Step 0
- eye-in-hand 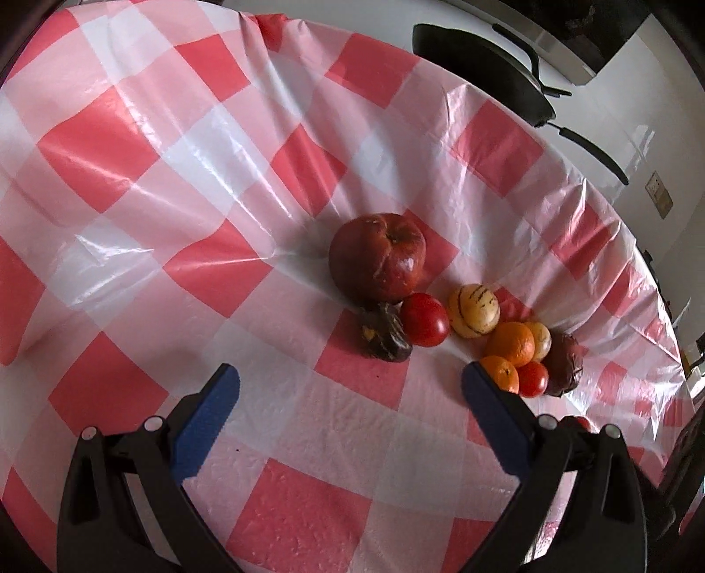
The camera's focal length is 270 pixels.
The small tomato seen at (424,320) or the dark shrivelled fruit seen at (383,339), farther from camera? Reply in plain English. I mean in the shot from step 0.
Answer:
Looks like the small tomato.
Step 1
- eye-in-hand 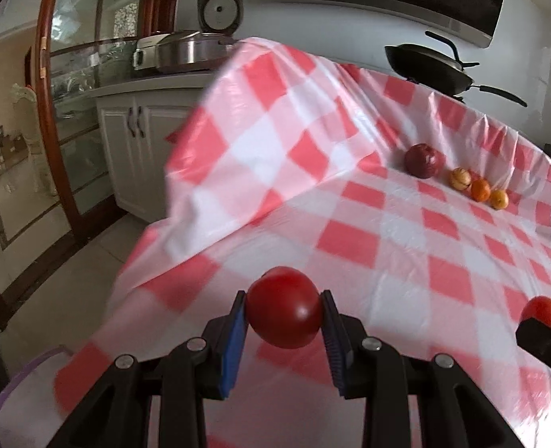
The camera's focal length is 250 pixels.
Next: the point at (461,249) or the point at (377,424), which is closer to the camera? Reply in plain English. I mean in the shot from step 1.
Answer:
Going with the point at (377,424).
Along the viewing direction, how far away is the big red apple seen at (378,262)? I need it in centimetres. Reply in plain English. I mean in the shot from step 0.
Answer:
Its depth is about 16.3cm.
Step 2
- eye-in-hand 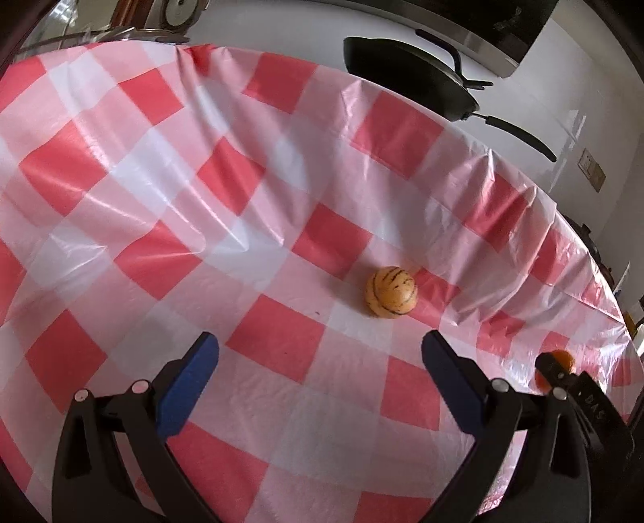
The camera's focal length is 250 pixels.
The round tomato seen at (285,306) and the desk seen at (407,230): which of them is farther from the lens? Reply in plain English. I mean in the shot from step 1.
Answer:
Looks like the desk.
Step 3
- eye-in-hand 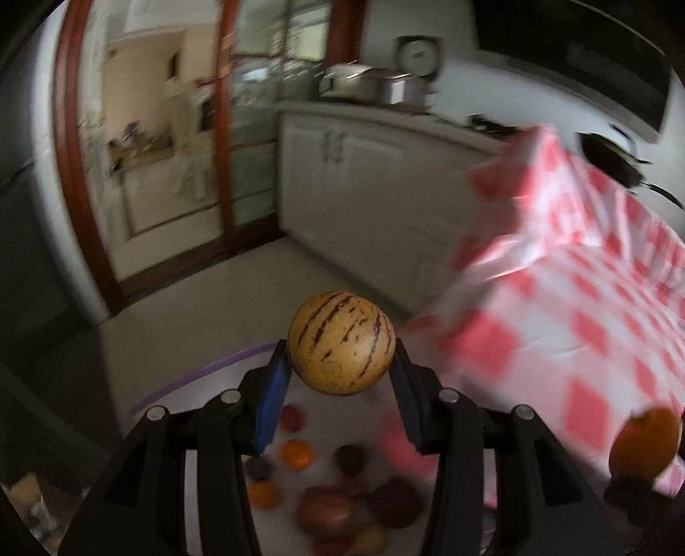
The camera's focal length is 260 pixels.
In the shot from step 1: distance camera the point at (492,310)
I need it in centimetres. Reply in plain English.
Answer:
Somewhere near 16.0cm.
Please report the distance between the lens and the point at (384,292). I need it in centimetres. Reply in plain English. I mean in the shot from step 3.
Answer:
The camera is 108.0cm from the point at (384,292).
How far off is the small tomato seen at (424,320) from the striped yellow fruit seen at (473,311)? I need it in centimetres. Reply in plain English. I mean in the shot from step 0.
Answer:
I get 4.8cm.
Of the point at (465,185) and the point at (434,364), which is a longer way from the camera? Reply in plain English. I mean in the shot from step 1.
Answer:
The point at (465,185).
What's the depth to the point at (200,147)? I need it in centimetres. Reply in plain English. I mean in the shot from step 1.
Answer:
About 18.6cm from the camera.
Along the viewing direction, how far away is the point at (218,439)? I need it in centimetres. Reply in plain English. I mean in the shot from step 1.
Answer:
Approximately 8.8cm.
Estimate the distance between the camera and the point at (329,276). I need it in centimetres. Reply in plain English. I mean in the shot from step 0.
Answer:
Roughly 19.9cm from the viewpoint.
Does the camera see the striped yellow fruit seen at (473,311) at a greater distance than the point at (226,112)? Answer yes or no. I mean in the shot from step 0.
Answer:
Yes
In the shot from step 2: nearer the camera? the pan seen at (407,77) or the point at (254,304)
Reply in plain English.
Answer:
The point at (254,304), by the look of it.
